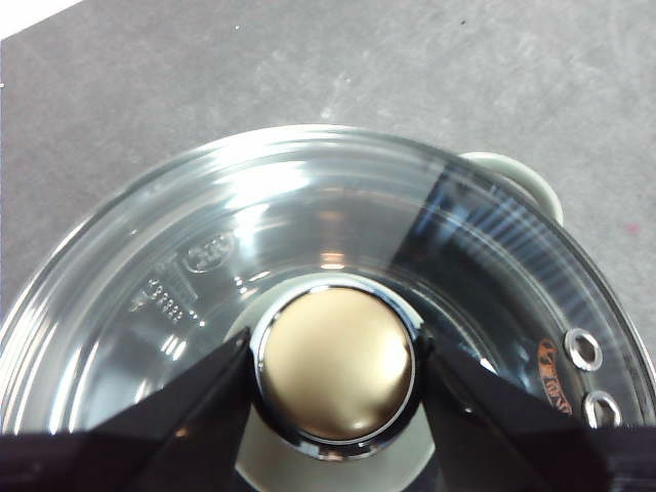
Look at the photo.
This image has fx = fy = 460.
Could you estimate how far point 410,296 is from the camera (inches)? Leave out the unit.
9.6

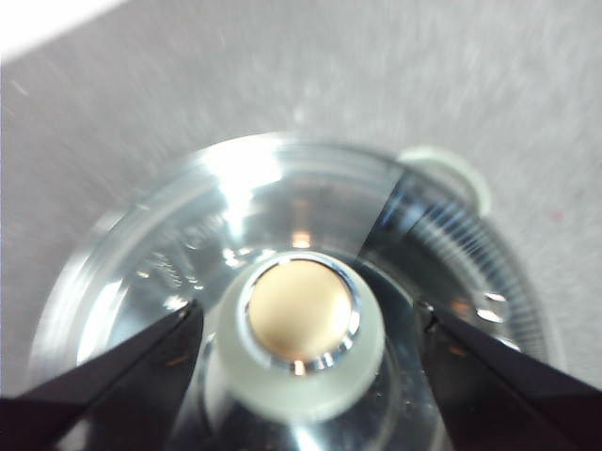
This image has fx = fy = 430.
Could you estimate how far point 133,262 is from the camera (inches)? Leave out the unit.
9.3

